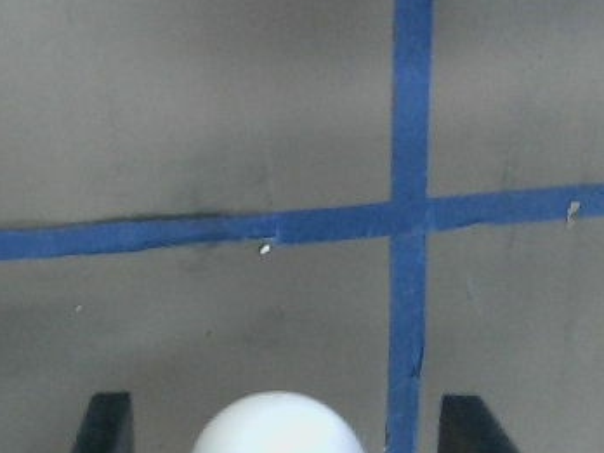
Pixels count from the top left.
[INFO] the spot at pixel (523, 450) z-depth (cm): 26
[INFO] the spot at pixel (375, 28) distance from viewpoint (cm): 20
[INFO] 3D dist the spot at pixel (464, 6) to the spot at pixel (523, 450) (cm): 14
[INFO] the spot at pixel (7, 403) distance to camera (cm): 22
